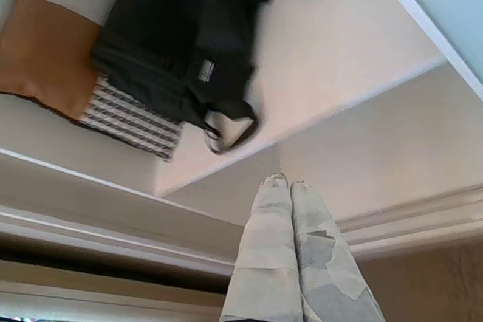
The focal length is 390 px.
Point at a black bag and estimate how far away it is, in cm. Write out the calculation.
Position in the image: (174, 45)
Opposite edges: (92, 60), (251, 74)
Span in the image = √((251 - 92)² + (74 - 60)²) = 160 px
Actual span ≈ 31.6 cm
Depth = focal length · actual span / span in the image = 390 · 31.6 / 160 = 77.0 cm
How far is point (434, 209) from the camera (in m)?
0.925
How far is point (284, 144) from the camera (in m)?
1.342
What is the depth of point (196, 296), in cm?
114.9
